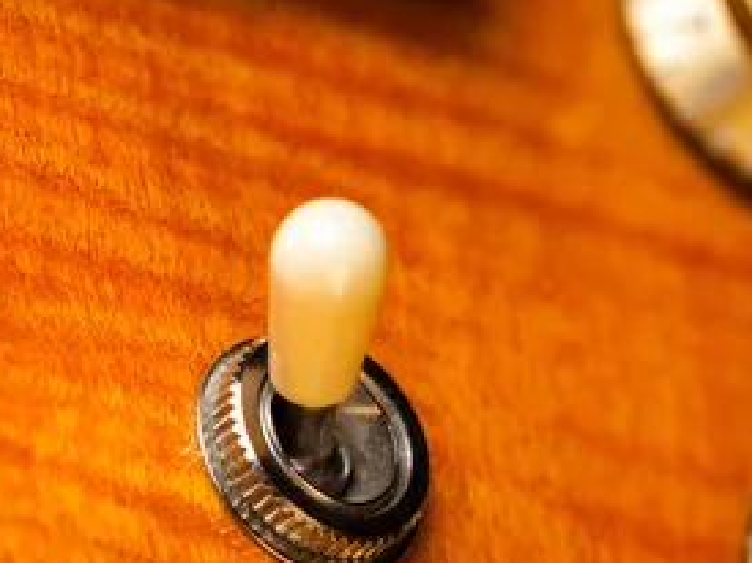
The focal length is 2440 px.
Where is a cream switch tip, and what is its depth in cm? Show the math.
Position in the image: (324, 299)
Edges: (307, 405), (337, 200)
Size in pixels = √((337 - 307)² + (405 - 200)²) = 207 px
Physical size ≈ 1.2 cm
Depth = focal length · physical size / size in pixels = 2440 · 1.2 / 207 = 14.1 cm
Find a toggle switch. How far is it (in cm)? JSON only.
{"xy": [318, 408], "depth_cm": 15.0}
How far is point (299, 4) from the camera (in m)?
0.172
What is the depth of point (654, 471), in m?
0.172
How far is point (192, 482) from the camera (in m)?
0.149
